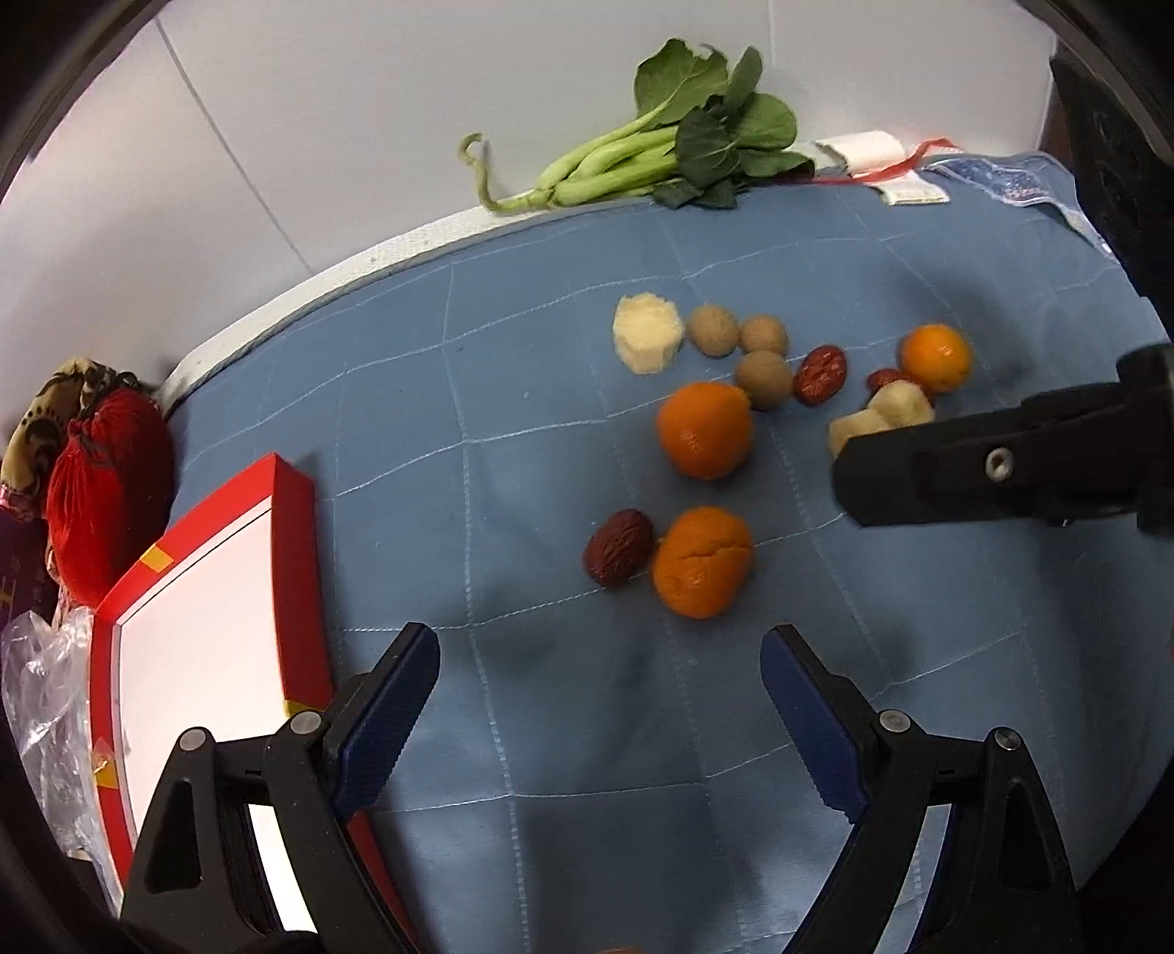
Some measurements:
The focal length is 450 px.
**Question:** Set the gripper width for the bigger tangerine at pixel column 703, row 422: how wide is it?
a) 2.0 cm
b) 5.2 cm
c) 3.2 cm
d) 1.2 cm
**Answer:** c

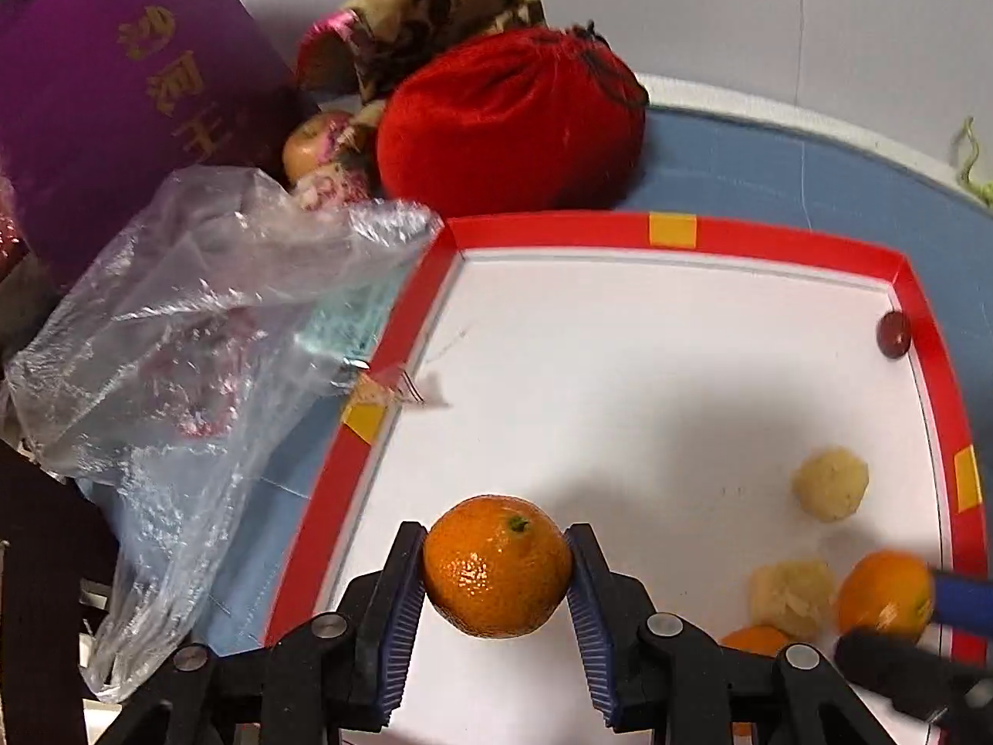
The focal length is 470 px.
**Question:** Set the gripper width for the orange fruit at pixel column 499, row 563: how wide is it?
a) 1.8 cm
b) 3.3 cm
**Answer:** b

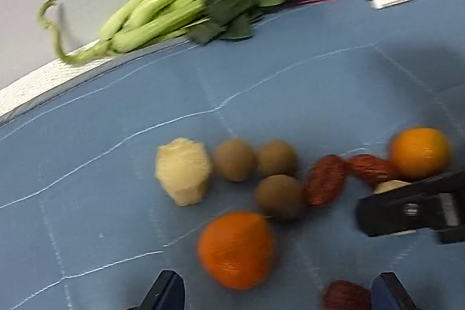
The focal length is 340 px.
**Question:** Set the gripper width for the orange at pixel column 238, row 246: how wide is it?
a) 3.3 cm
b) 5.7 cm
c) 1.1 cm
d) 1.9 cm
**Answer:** a

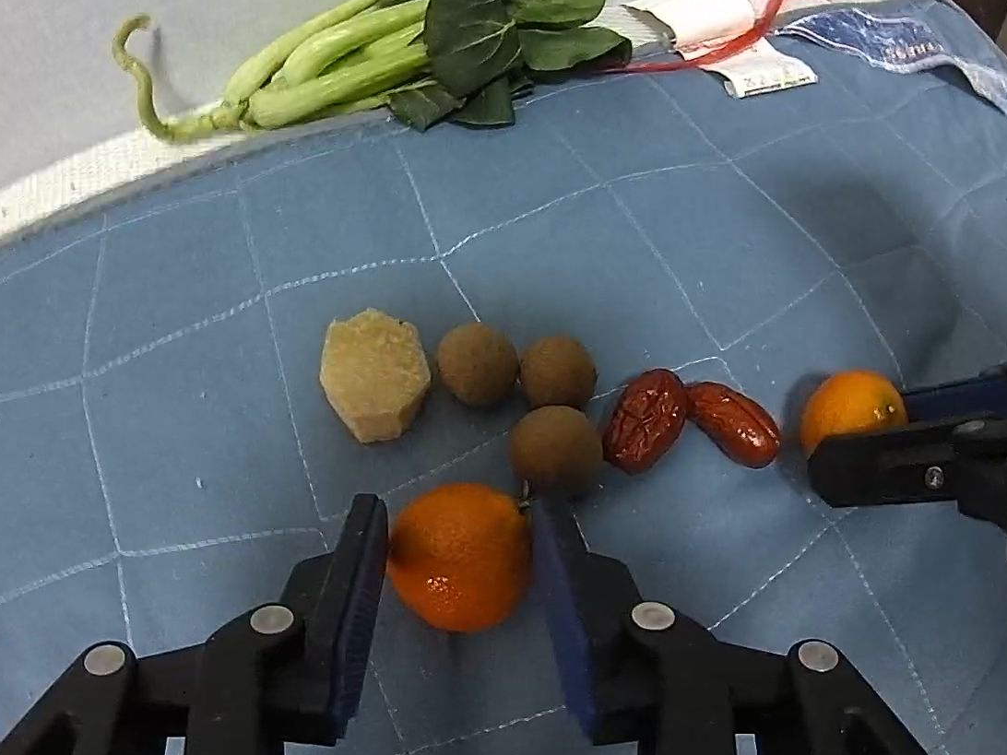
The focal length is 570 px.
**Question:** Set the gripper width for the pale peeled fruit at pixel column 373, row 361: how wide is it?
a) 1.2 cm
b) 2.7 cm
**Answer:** b

